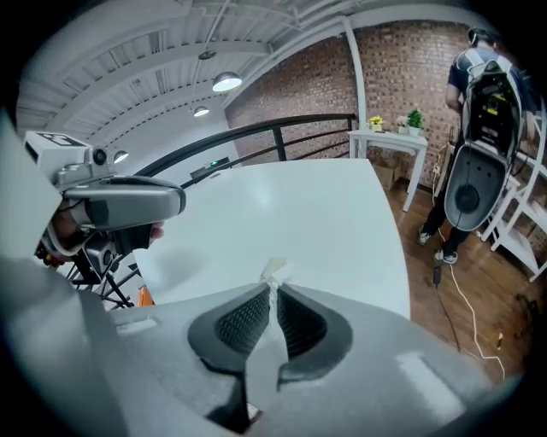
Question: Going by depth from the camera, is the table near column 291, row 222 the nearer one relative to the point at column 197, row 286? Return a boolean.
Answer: false

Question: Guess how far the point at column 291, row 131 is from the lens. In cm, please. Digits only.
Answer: 259.9

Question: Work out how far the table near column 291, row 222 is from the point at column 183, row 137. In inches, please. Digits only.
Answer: 223.8

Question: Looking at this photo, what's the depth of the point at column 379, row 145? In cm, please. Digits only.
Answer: 99.5

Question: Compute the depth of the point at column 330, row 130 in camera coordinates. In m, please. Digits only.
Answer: 1.960

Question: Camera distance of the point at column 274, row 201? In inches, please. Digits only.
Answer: 11.5

